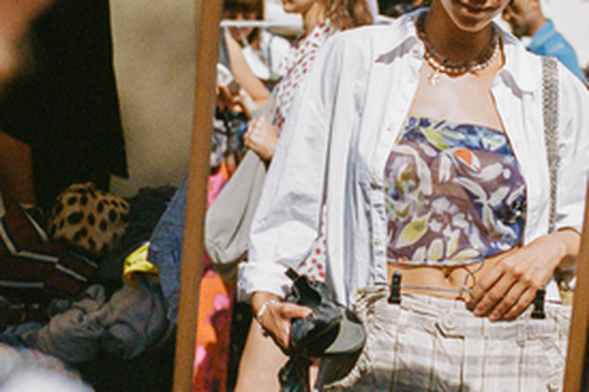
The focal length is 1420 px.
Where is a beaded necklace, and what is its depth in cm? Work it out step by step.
Pixel: (455, 65)
Edge pixels: (427, 52), (493, 58)
Size in pixels = √((493 − 427)² + (58 − 52)²) = 66 px
True size ≈ 10.4 cm
Depth = focal length × true size / size in pixels = 1420 × 10.4 / 66 = 223.8 cm
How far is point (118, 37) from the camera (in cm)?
190.5
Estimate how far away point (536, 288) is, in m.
2.080
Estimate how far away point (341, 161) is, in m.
2.142
